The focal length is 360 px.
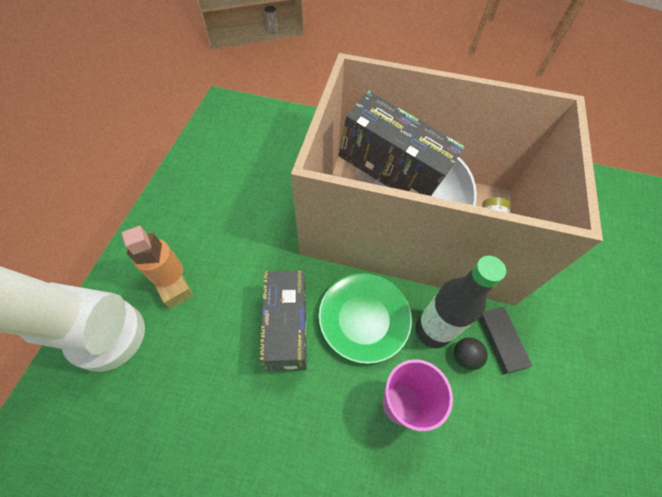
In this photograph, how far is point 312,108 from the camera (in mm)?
839

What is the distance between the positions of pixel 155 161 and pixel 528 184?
4.998 feet

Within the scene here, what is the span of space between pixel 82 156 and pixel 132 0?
1.279 metres

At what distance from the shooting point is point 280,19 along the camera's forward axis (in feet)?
7.080

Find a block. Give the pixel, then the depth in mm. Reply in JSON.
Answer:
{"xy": [504, 340], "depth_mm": 567}

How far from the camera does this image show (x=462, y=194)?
1.914ft

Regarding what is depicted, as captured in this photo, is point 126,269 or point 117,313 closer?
point 117,313

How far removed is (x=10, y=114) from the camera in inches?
68.73

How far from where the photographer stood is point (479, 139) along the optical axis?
0.647 m

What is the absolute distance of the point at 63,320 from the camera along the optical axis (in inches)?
17.09

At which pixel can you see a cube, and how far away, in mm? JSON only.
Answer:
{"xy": [136, 240], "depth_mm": 490}

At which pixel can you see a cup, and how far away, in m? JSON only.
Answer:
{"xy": [417, 396], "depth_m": 0.540}

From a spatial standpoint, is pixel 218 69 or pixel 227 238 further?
pixel 218 69

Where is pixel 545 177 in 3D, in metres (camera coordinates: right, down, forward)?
(0.347, -0.114, 0.586)

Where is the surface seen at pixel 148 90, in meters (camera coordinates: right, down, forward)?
(-0.929, -0.803, 1.850)

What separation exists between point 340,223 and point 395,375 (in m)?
0.224

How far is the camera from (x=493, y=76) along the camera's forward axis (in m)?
1.967

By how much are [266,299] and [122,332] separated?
0.736ft

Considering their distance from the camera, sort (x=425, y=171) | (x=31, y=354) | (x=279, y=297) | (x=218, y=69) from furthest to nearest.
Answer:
(x=218, y=69)
(x=31, y=354)
(x=279, y=297)
(x=425, y=171)

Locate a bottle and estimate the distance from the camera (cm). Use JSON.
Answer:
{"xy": [458, 303], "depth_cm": 44.4}

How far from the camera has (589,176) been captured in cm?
47.1
